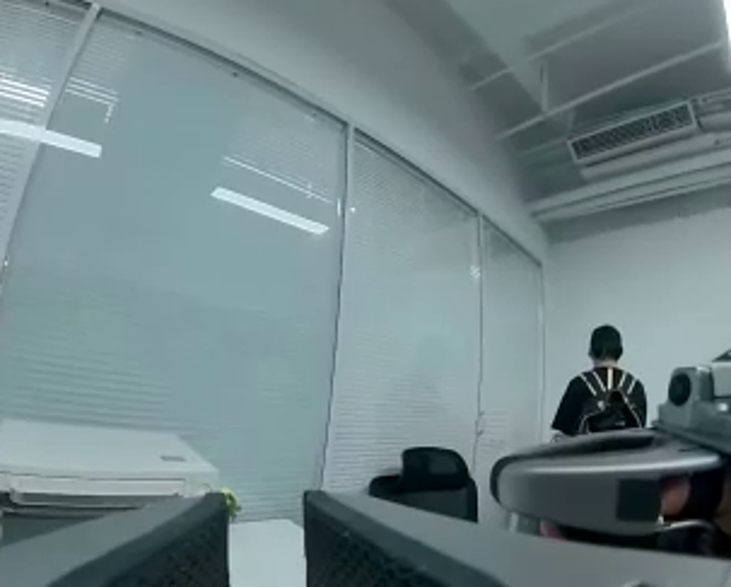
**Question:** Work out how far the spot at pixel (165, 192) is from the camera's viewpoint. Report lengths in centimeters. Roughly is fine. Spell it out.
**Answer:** ninety-one centimetres

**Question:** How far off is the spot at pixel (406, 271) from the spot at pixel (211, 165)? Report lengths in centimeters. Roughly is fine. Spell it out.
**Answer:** ninety-five centimetres

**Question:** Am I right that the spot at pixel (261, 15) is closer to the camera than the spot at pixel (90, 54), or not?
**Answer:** nope

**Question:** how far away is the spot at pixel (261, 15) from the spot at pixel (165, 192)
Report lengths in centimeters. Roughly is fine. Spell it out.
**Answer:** ninety-nine centimetres

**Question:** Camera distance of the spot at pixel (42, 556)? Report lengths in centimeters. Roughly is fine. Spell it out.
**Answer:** five centimetres

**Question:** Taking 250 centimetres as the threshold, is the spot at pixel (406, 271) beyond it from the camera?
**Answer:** nope

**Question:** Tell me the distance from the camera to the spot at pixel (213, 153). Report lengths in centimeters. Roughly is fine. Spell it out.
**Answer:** one hundred four centimetres

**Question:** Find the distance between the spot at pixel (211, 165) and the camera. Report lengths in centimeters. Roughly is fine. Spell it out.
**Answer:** one hundred three centimetres

